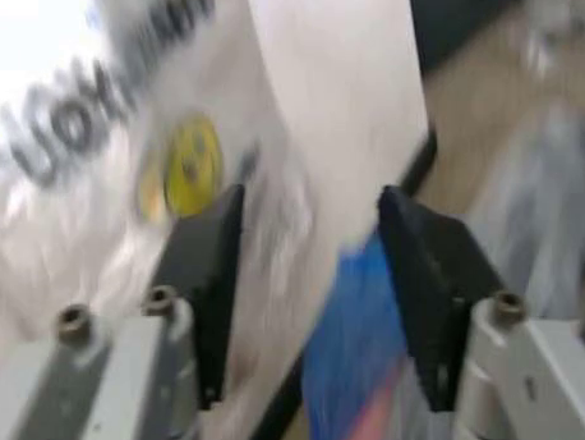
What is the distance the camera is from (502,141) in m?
0.813

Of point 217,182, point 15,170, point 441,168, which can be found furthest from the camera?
point 441,168

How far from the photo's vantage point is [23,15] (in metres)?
0.297

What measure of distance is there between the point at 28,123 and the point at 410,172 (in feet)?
2.115

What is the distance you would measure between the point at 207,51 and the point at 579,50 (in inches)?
33.44

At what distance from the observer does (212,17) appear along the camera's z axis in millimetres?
424

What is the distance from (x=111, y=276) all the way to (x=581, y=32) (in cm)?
103.0

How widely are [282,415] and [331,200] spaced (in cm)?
24.2

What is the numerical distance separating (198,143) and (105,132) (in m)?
0.089

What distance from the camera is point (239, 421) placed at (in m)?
0.386

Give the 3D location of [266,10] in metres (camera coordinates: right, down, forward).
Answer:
(-0.031, -0.185, 0.488)

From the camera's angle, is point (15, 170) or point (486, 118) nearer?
point (15, 170)

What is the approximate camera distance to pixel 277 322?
42.2 cm

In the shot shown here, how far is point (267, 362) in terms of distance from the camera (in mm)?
399

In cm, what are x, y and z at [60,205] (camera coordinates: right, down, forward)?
(-18.1, -0.9, 31.8)

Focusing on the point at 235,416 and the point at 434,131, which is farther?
the point at 434,131

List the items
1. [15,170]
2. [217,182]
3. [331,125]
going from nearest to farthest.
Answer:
[15,170] → [217,182] → [331,125]

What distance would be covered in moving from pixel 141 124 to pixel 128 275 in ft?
0.308

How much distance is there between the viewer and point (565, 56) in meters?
0.895

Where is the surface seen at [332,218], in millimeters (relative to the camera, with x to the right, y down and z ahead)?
(60, -2, 627)

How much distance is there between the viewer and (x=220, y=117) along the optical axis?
0.436 m

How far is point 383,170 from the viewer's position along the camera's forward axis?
718mm
